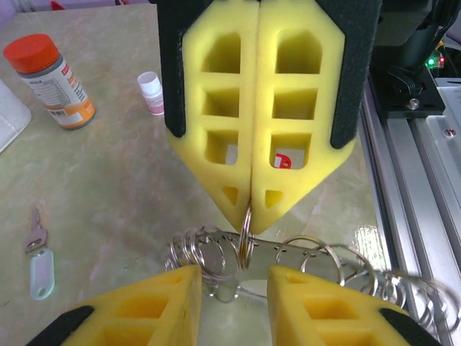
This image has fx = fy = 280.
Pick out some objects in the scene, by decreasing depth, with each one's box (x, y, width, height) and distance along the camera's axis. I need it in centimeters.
white fabric object: [0, 79, 31, 74]; 38.3 cm
orange-capped gray bottle: [4, 33, 92, 97]; 30.8 cm
silver key with tag: [24, 208, 24, 46]; 28.7 cm

